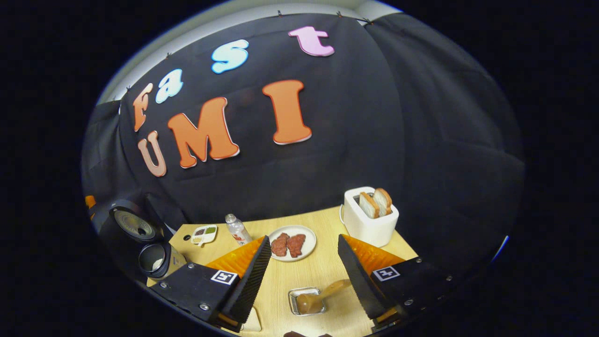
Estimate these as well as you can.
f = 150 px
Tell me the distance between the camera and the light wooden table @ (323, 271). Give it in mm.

The depth is 367 millimetres.

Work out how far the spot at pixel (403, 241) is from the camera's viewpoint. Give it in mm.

Around 385 millimetres.

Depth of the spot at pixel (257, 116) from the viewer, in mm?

Roughly 558 millimetres.

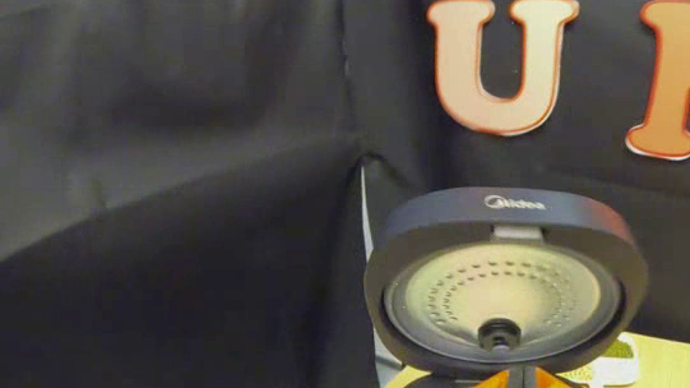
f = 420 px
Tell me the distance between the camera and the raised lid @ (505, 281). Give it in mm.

The depth is 290 millimetres.

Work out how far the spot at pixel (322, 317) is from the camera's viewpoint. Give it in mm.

Around 1064 millimetres.

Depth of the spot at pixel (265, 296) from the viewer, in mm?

Roughly 900 millimetres.

